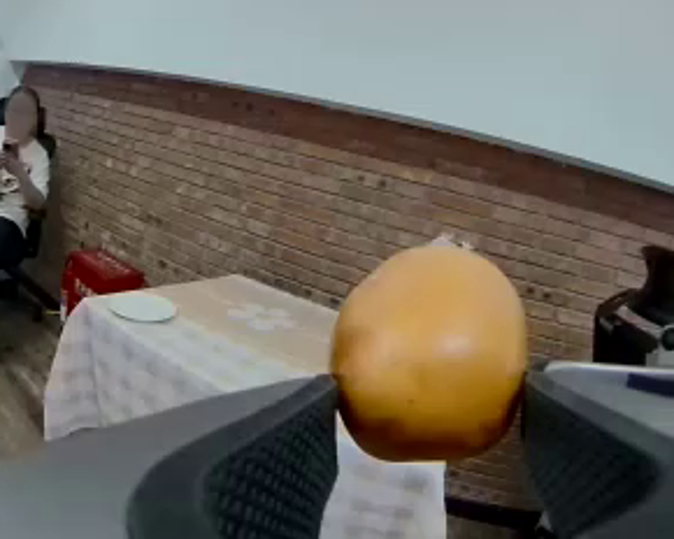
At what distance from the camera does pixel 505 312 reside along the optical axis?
11.2 centimetres

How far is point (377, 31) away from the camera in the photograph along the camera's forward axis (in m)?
1.063

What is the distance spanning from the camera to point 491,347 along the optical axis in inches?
4.22

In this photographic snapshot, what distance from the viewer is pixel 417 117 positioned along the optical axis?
1050 millimetres

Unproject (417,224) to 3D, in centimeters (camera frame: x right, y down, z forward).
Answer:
(28.0, -15.8, 121.4)

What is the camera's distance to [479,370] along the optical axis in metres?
0.106

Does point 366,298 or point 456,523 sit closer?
point 366,298

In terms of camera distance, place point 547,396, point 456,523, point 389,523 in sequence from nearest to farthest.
point 547,396 < point 389,523 < point 456,523

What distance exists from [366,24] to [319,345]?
108.1cm

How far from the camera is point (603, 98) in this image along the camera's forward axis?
821 millimetres

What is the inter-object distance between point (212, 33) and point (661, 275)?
1.839 meters

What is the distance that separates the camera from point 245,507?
0.083 metres

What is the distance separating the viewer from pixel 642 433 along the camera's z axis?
59 mm

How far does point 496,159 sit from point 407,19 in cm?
60.0

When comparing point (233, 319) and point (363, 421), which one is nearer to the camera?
point (363, 421)

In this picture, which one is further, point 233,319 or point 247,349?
point 233,319

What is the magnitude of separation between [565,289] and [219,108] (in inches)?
62.84

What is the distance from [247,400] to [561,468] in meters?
0.095

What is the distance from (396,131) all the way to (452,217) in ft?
1.251

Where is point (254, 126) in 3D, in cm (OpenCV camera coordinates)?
(-36.3, -58.1, 141.6)

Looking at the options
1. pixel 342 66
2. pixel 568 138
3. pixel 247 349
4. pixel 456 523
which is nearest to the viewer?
pixel 247 349

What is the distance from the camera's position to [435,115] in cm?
102.8

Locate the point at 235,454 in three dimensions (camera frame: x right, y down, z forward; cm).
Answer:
(-2.4, 4.2, 8.0)
